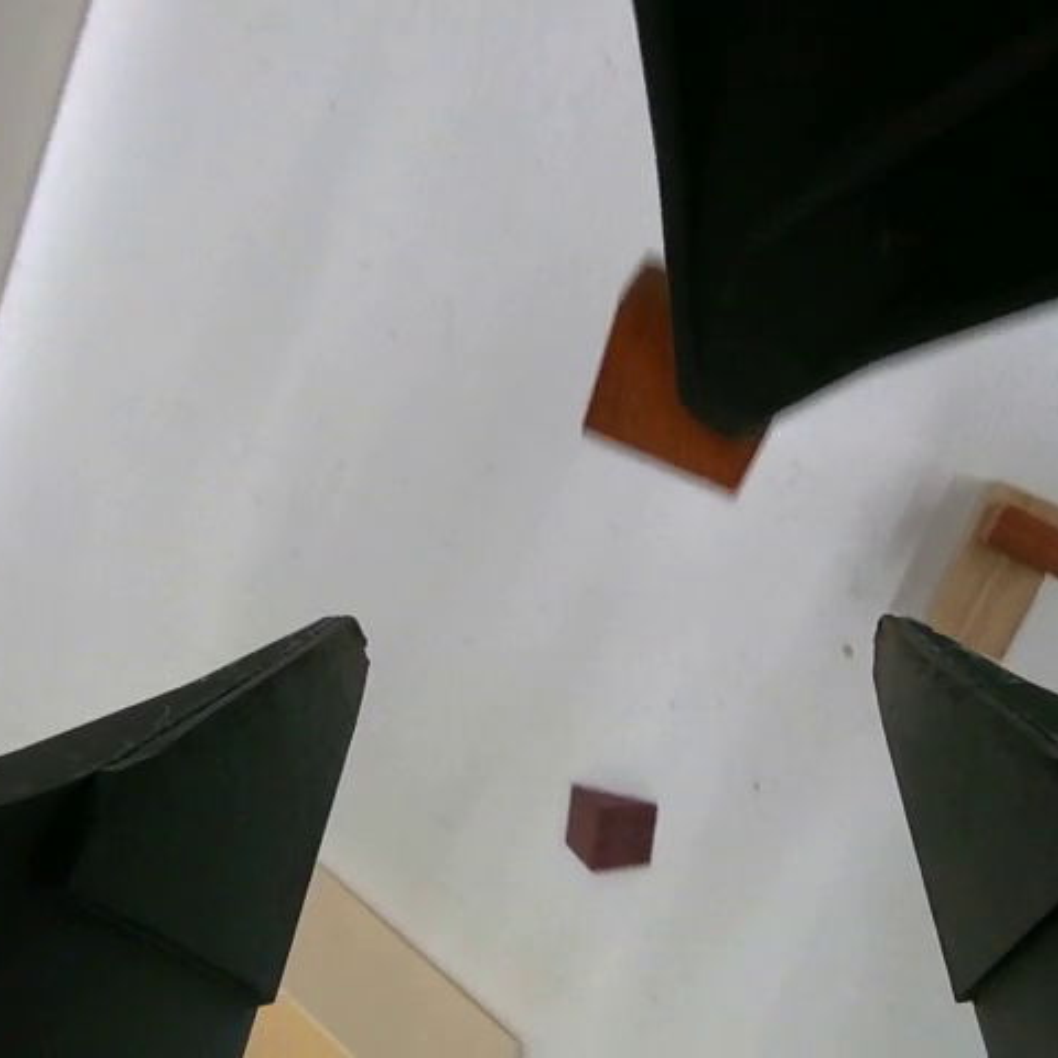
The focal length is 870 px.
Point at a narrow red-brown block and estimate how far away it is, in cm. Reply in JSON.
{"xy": [607, 827], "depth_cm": 37.1}
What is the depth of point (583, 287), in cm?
37.8
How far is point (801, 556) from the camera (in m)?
0.36
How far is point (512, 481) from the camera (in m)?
0.39
